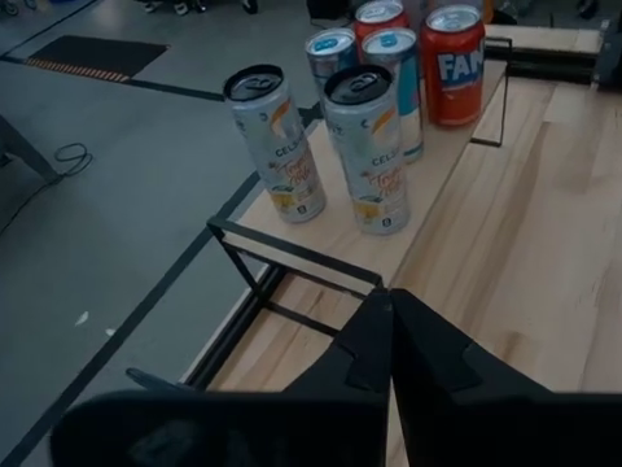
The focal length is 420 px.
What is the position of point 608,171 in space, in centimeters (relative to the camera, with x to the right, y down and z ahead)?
(43.3, -9.0, 56.7)

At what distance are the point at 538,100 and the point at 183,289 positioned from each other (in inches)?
57.36

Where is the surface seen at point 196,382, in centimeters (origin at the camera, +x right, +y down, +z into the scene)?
(-13.7, 18.0, 52.1)

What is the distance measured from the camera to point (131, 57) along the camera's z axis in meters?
3.375

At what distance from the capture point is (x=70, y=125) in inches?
114.57

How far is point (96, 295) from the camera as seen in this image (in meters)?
1.857

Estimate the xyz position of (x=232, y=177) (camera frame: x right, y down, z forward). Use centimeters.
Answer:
(-38.1, -27.9, 213.1)

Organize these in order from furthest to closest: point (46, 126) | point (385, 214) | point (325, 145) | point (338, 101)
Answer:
point (46, 126), point (325, 145), point (385, 214), point (338, 101)

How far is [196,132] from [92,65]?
1.603 meters

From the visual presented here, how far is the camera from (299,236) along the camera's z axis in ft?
1.460

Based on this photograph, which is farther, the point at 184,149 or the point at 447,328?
the point at 184,149

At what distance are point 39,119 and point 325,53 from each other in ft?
10.792

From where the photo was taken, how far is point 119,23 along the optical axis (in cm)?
392.2

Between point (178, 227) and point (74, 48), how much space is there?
8.925 feet

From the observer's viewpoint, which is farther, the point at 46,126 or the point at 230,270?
the point at 46,126

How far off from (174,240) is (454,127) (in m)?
1.656

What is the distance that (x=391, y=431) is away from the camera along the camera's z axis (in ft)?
1.426

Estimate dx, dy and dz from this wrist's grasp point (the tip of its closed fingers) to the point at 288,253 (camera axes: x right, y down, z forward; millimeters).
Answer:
(-42, -1, 292)

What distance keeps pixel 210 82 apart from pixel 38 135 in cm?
118.1

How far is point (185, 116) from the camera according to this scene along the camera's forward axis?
8.609 feet

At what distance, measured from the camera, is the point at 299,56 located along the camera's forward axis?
276.6cm

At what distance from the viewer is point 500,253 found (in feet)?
1.750

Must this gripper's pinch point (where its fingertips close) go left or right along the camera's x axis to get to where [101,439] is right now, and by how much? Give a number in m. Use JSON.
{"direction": "left", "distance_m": 0.039}

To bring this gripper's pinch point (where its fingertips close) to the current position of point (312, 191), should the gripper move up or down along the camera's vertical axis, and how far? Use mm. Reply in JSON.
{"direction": "up", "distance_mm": 63}

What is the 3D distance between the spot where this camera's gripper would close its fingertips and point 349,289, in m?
0.270

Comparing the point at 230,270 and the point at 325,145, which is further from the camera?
the point at 230,270

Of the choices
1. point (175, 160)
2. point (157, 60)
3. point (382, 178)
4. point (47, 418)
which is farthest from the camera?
point (157, 60)
